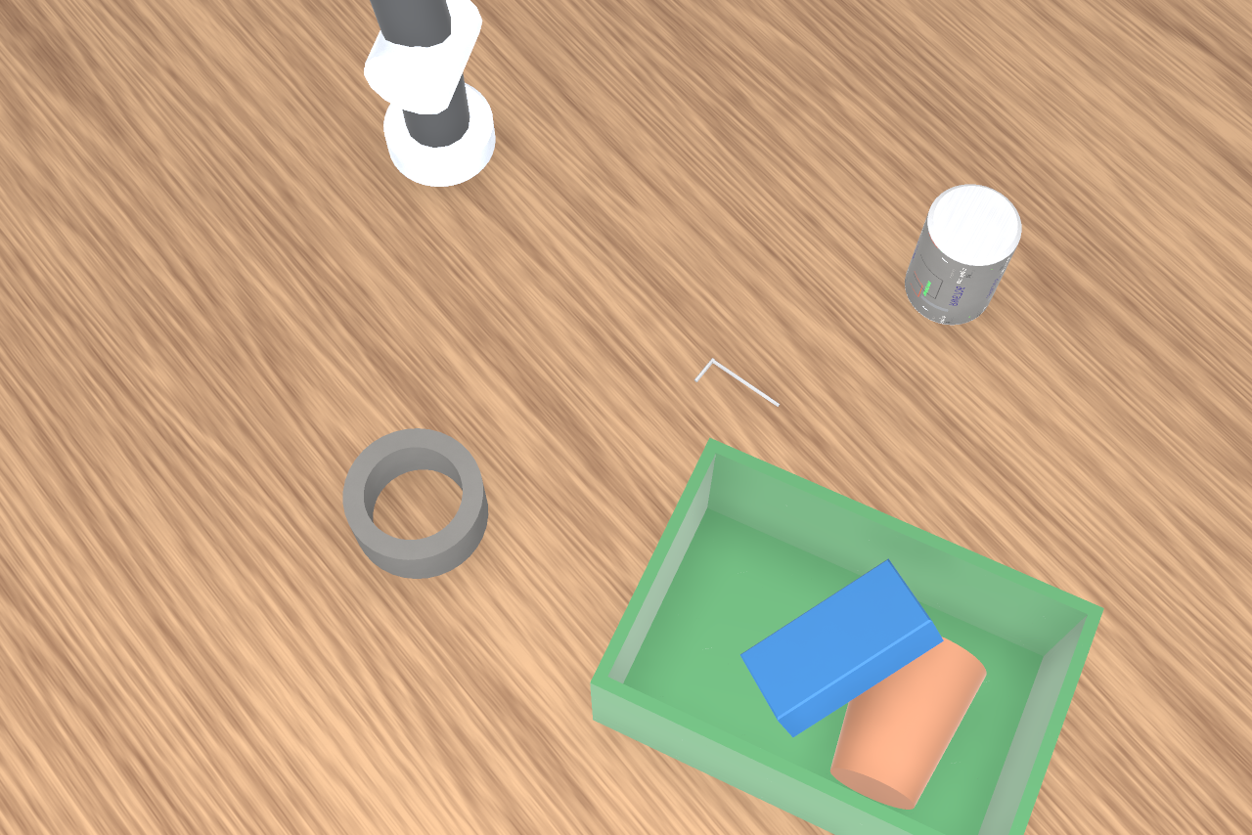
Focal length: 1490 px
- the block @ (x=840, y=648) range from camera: 103.0 cm
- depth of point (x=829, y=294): 126.4 cm
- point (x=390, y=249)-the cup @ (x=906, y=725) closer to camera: the cup @ (x=906, y=725)
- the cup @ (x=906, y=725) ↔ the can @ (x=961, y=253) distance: 36.9 cm
